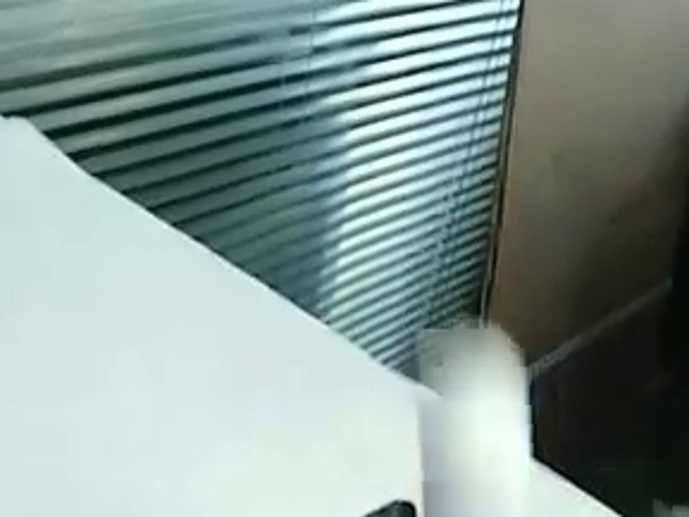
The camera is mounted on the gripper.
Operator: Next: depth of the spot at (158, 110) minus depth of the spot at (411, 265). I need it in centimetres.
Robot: -28 centimetres
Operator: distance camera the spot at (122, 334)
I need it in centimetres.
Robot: 58 centimetres
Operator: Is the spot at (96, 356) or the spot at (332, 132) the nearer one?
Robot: the spot at (96, 356)
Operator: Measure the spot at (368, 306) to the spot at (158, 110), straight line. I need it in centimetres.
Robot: 35 centimetres
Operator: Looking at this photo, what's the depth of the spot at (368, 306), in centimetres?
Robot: 115 centimetres
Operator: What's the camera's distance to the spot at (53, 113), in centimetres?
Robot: 83 centimetres
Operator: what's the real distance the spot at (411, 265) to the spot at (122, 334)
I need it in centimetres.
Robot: 62 centimetres
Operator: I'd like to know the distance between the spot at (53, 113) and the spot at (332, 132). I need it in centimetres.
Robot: 27 centimetres
